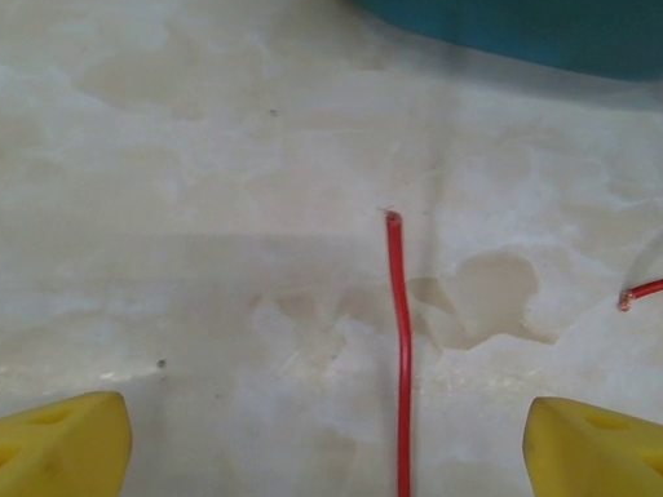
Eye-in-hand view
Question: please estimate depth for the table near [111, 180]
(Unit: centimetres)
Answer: roughly 13.0 cm

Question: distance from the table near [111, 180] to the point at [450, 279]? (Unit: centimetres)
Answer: roughly 9.5 cm

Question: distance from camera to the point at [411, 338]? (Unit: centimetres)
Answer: roughly 13.8 cm

